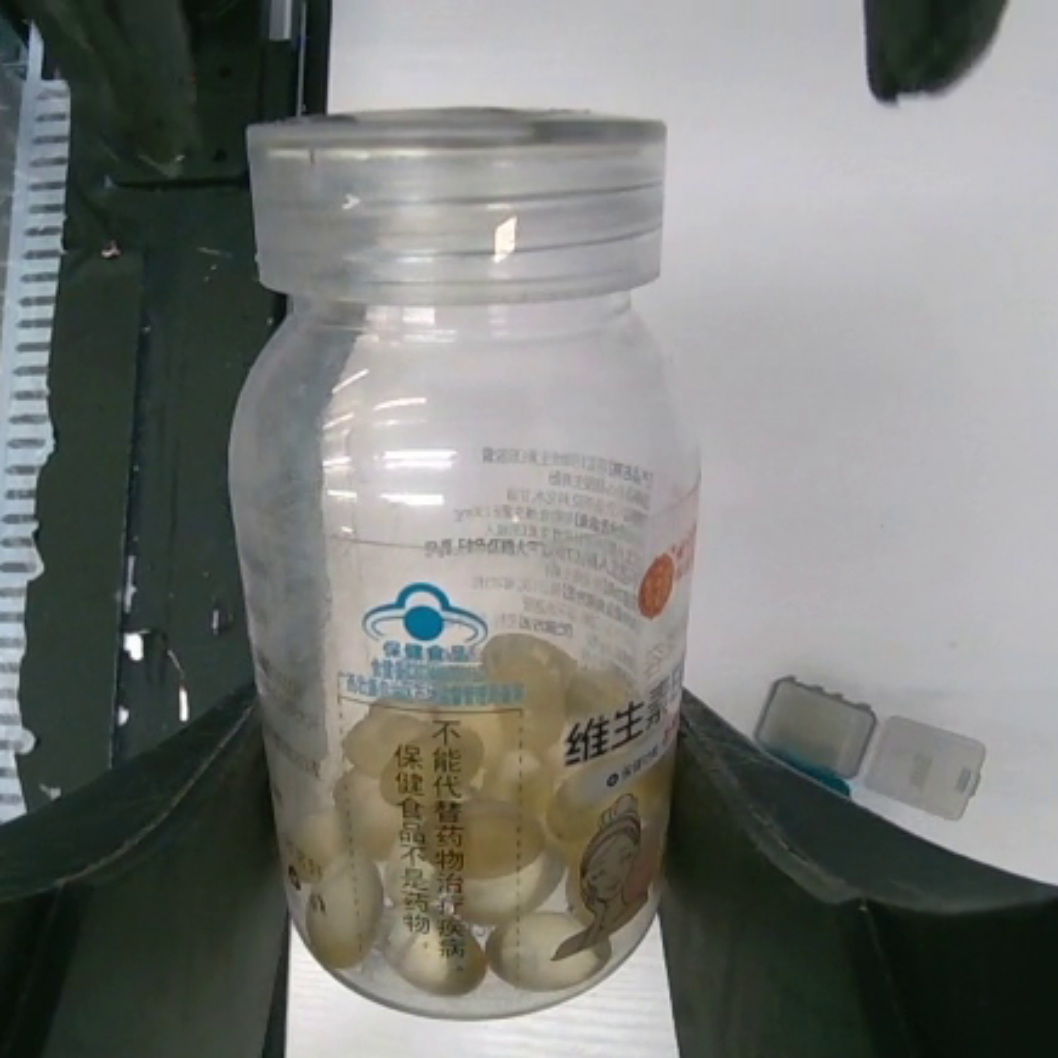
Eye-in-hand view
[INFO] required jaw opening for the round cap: 1.6 cm
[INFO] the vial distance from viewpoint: 8.3 cm
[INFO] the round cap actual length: 3.7 cm
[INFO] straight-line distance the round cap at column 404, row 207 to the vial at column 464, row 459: 2.1 cm
